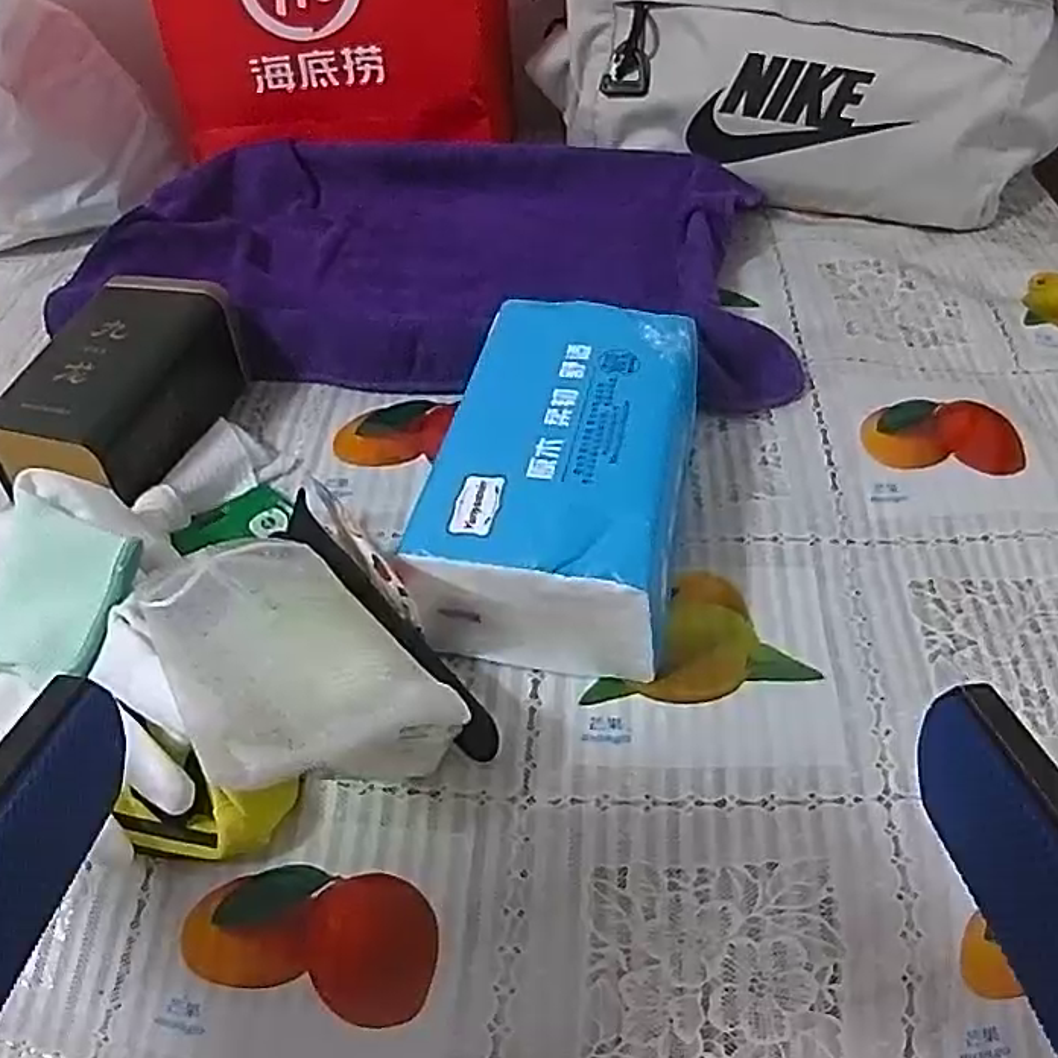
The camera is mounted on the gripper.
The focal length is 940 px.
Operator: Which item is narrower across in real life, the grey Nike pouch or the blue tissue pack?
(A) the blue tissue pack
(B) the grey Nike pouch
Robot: A
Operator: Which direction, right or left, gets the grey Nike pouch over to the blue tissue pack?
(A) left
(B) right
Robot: A
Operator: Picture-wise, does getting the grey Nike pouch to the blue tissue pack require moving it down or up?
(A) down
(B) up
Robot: A
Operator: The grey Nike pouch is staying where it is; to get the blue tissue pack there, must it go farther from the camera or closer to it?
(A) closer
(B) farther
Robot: B
